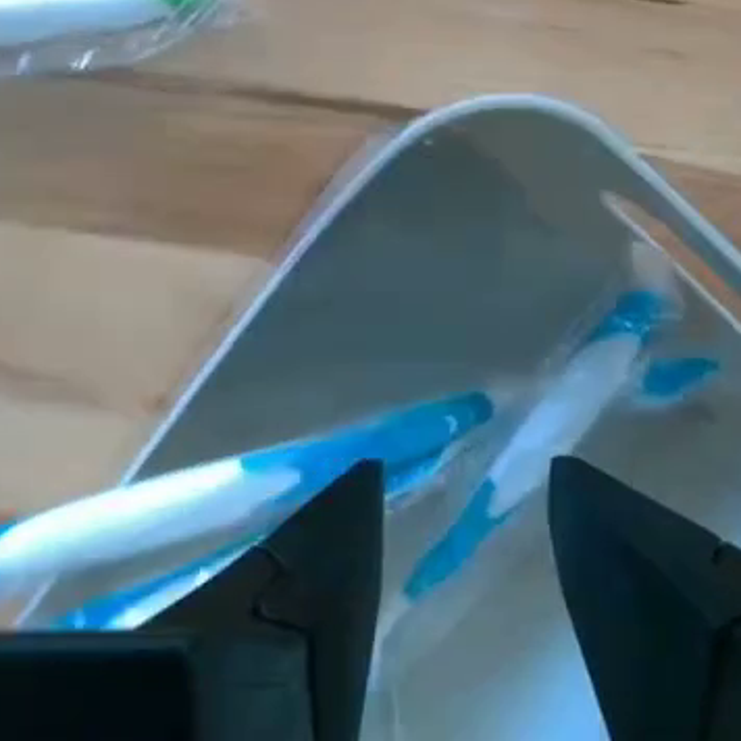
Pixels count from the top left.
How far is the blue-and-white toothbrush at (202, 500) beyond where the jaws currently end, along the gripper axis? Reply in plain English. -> The axial distance from the jaws to the blue-and-white toothbrush at (202, 500) is 26 mm.
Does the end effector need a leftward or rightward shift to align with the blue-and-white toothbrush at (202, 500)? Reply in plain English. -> Relative to my fingers, the blue-and-white toothbrush at (202, 500) is on my left.
